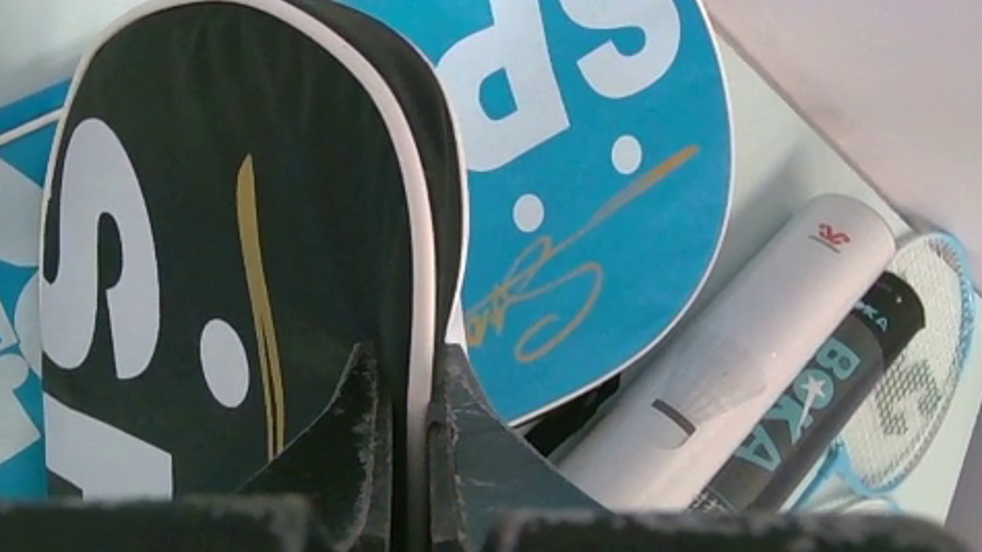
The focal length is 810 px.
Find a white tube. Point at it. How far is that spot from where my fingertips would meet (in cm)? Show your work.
Where the fingertips would meet: pixel (416, 363), depth ≈ 14.9 cm
White tube: pixel (683, 416), depth ≈ 43.2 cm
Ahead = object depth − fingertip depth = 43.2 − 14.9 = 28.3 cm
Right of the fingertips ≈ 13.9 cm
Down from the fingertips ≈ 6.3 cm
Distance = √(ahead² + right² + down²) = √(28.3² + 13.9² + 6.3²) = 32.2 cm
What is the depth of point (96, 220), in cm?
23.3
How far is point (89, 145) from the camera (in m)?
0.23
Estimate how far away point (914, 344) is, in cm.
67.3
